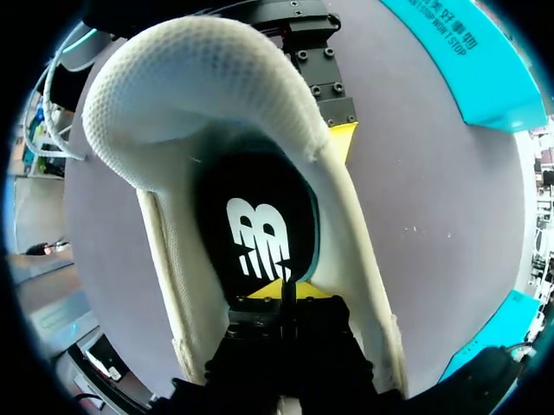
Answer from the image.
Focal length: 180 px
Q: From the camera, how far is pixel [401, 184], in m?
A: 0.132 meters
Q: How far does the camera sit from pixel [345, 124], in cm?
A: 7.6 centimeters
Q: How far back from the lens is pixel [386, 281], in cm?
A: 13.7 centimeters
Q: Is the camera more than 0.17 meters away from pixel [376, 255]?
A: no
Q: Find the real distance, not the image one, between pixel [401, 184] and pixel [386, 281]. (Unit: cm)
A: 8.5 centimeters
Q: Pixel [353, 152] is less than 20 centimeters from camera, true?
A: yes
